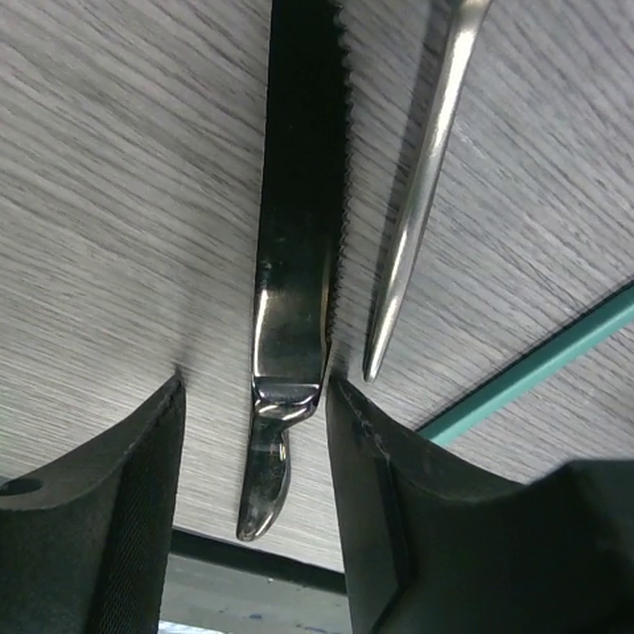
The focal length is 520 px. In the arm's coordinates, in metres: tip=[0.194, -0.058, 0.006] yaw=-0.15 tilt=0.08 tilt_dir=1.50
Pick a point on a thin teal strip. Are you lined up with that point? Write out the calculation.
Thin teal strip: pixel (628, 304)
Where the gripper would land: (260, 383)
Gap right in the picture ≈ 0.084 m
Gap up in the picture ≈ 0.038 m
Picture right, in the arm's axes = (cos(yaw), sin(yaw)) = (cos(-0.15), sin(-0.15)) = (0.989, -0.149)
Picture up, in the arm's axes = (-sin(yaw), cos(yaw)) = (0.149, 0.989)
Move = gap right · picture right + gap up · picture up = 0.084 · (0.989, -0.149) + 0.038 · (0.149, 0.989) = (0.089, 0.025) m
Target = tip + move = (0.194, -0.058) + (0.089, 0.025) = (0.283, -0.033) m
Length of the move = √(0.089² + 0.025²) = 0.092 m
Lined up (within 0.02 m)? 0.092 ≥ 0.02, so no
